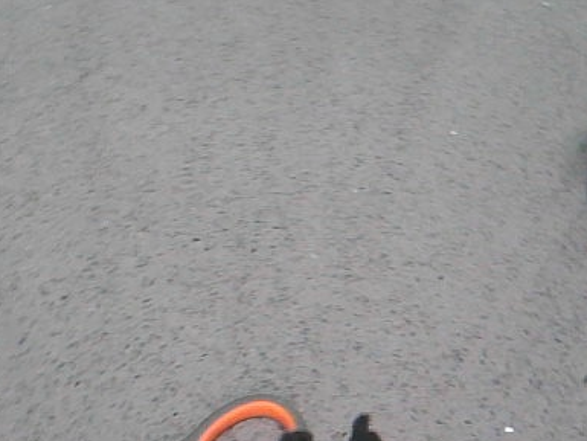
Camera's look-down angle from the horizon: 46°
